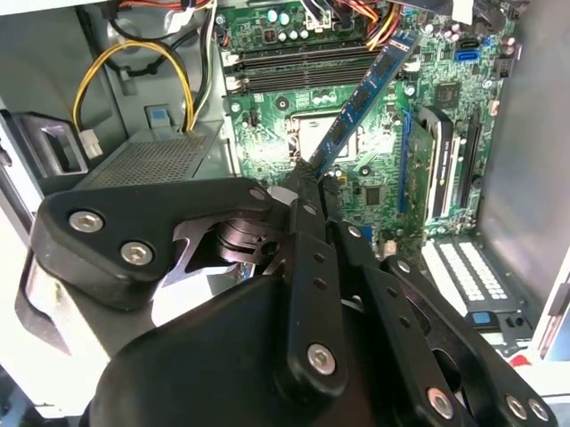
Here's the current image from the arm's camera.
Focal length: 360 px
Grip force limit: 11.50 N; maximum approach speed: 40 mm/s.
Which sits further from the lens, the surface at (568, 230) or the surface at (419, 86)? Answer: the surface at (419, 86)
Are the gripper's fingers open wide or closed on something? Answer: The fingers are closed together, pinching a thin blue stick.
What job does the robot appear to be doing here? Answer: It seems to be fitting or removing a memory module inside a desktop computer.
what is distance between the surface at (568, 230) and the surface at (224, 251) Answer: 0.261 m
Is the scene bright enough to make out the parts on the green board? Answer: Yes, the scene is brightly lit and the parts on the board can be made out.
how far is it the CPU socket @ (311, 133) to the surface at (398, 197) Answer: 0.114 m
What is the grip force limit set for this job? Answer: The grip force limit is 11.50 N.
